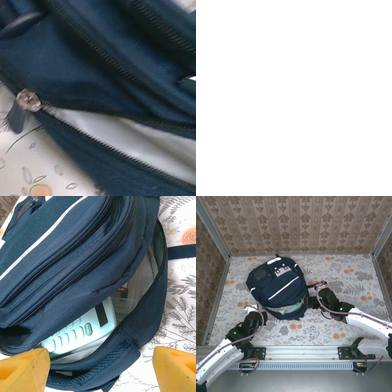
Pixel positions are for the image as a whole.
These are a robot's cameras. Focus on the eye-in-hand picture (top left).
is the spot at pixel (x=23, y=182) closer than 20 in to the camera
Yes.
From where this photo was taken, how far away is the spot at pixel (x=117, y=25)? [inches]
About 5.5 in from the camera.
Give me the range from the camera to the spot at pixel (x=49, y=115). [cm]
I'd say 15.9 cm.
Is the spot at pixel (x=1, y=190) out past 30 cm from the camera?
No.
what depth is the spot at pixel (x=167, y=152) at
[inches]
It's 6.0 in away.
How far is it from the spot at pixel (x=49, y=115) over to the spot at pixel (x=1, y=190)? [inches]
That's roughly 2.1 in.
